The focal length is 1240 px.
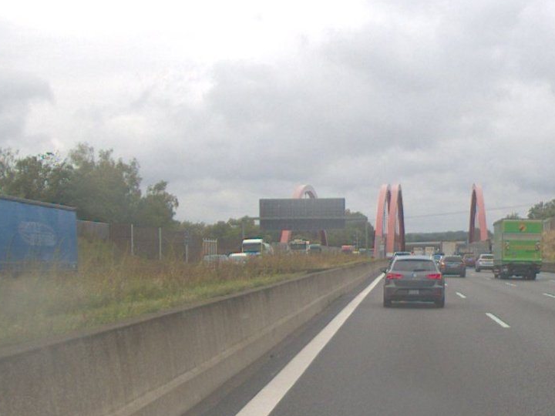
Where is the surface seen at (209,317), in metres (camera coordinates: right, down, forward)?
(-0.77, 1.20, 14.33)

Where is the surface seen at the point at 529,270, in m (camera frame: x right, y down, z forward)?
(15.91, 3.77, 77.60)

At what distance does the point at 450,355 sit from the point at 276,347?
3.04 meters

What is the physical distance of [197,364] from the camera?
13.0m

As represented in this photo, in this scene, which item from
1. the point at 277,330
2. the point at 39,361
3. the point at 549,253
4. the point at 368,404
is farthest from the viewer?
the point at 549,253

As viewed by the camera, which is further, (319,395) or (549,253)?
(549,253)

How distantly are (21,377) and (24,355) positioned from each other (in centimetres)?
13

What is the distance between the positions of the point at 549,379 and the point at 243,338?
169 inches

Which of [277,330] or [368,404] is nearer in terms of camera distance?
[368,404]

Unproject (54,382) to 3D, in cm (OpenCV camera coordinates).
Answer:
(-139, 105, 802)

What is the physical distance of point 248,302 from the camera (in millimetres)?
17815

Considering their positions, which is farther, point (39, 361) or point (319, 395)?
point (319, 395)

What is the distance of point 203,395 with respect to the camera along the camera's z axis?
42.4ft

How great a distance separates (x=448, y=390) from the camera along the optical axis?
13510mm

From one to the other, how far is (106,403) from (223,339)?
585cm

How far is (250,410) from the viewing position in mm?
12153

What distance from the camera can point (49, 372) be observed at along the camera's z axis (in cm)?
793

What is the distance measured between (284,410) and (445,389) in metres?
2.59

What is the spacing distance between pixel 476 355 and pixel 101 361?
10005 millimetres

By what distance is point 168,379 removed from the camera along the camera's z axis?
1148cm

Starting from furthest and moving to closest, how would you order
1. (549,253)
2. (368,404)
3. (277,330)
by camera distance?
(549,253)
(277,330)
(368,404)

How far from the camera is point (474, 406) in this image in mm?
12422

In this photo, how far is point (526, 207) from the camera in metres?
77.5
